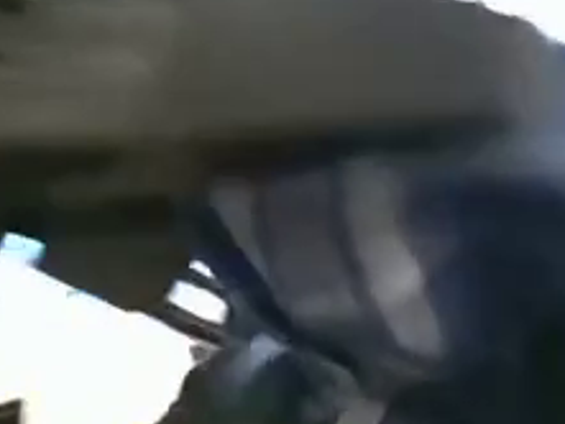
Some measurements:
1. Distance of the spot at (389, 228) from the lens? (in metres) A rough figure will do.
0.09
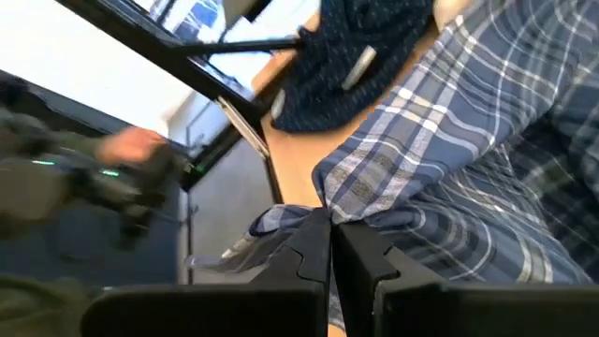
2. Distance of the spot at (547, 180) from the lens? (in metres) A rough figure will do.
0.29
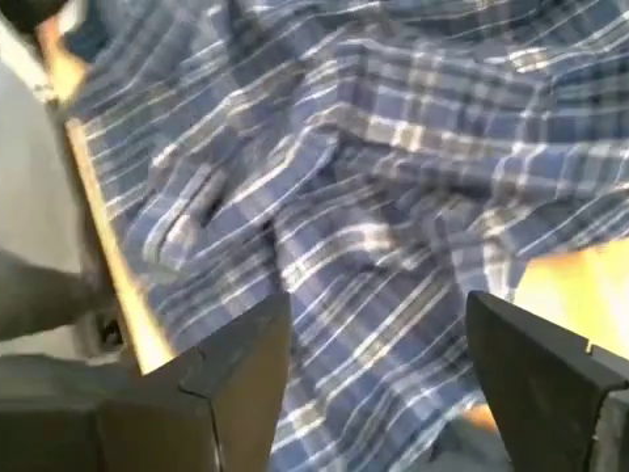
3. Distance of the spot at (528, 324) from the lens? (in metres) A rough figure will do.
0.08
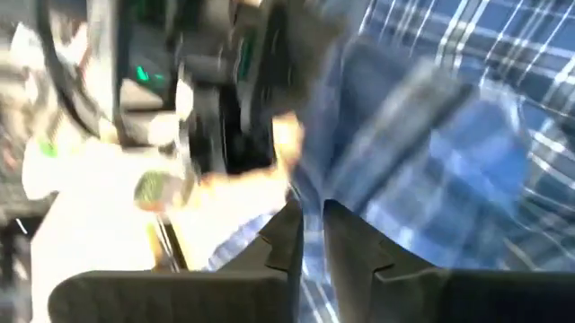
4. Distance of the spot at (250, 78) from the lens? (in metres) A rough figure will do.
0.13
